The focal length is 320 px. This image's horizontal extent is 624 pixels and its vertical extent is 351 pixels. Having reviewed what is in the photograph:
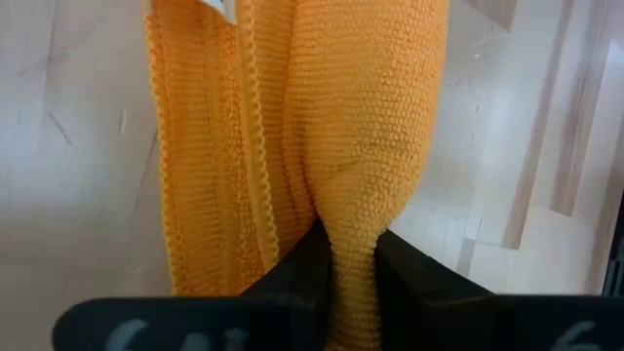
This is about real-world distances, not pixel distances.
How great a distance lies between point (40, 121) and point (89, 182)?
0.019 metres

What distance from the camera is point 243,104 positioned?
0.104 metres

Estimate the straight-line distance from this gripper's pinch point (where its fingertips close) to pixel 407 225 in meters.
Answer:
0.047

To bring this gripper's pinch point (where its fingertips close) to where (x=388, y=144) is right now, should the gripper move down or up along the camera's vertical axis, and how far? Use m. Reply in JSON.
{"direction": "up", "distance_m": 0.029}

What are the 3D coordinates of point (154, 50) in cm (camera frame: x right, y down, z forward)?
(-4.7, -3.8, 9.2)

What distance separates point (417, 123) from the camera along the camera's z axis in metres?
0.098

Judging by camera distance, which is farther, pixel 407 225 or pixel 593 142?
pixel 593 142

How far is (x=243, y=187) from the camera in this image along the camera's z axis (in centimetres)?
10.6

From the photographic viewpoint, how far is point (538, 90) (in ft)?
0.571

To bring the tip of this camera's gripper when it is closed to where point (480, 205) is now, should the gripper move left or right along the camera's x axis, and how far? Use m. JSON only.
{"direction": "right", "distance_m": 0.076}

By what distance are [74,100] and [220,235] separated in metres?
0.056

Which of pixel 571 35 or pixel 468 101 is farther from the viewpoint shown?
pixel 571 35

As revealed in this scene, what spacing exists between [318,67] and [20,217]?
94mm

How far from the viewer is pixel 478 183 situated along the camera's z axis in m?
0.160

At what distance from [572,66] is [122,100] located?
0.771ft

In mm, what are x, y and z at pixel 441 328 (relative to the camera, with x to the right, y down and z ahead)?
(20, 24, 51)

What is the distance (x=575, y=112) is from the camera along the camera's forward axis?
7.63 inches

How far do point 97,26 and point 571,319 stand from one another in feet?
0.382

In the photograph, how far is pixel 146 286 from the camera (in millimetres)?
96

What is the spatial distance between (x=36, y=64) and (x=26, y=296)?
61mm

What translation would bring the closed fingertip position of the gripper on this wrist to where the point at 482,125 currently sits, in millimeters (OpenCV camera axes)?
(74, -46, 47)

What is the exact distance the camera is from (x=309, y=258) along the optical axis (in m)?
0.074

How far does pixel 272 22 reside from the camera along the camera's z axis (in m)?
0.106

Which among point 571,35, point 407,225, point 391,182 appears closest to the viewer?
point 391,182

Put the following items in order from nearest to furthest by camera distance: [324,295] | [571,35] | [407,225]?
1. [324,295]
2. [407,225]
3. [571,35]

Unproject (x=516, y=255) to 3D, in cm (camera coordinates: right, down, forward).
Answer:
(11.7, 4.5, 18.1)

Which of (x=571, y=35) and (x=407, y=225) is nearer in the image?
(x=407, y=225)
